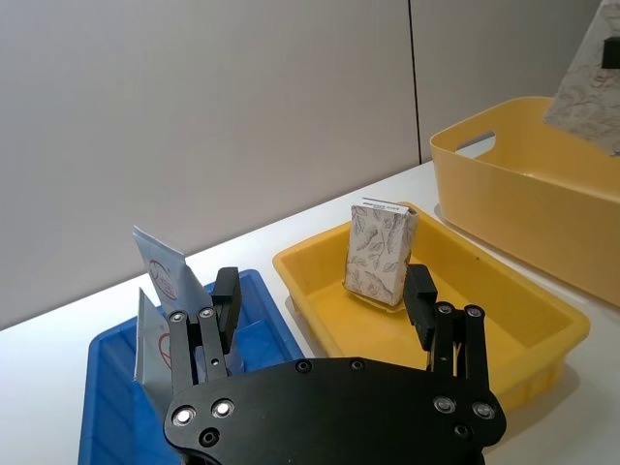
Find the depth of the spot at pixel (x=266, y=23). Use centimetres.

50.1 cm

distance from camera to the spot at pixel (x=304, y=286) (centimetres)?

44.4 cm

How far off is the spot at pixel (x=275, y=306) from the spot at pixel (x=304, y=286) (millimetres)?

90 mm

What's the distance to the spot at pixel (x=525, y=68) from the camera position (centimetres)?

74.7 cm

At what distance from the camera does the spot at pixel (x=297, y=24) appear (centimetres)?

52.0 cm

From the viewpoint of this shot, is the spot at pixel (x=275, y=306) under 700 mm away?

Yes

